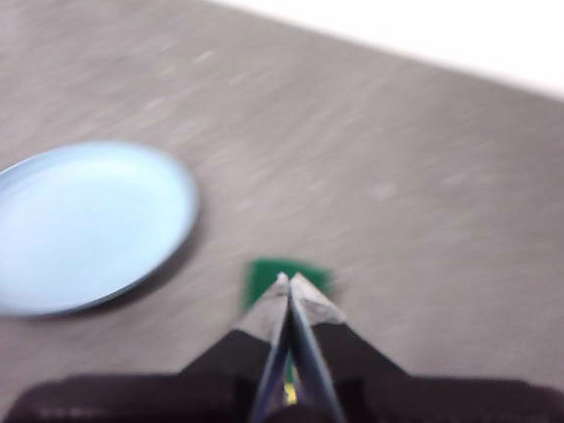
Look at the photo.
Estimate depth: the spot at pixel column 406, row 52. Tell me briefly.
731 mm from the camera.
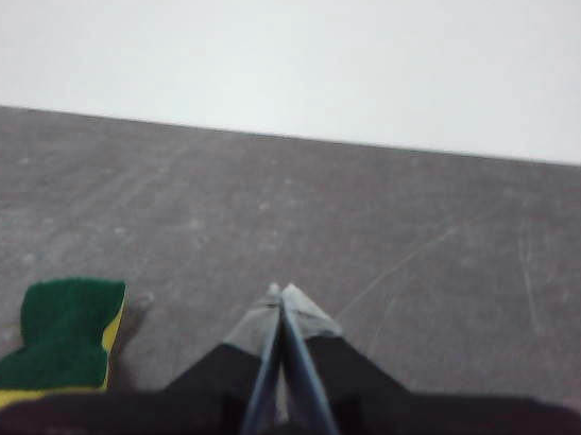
Estimate depth: the spot at pixel column 378, row 71. Tell me briefly.
735 mm from the camera.
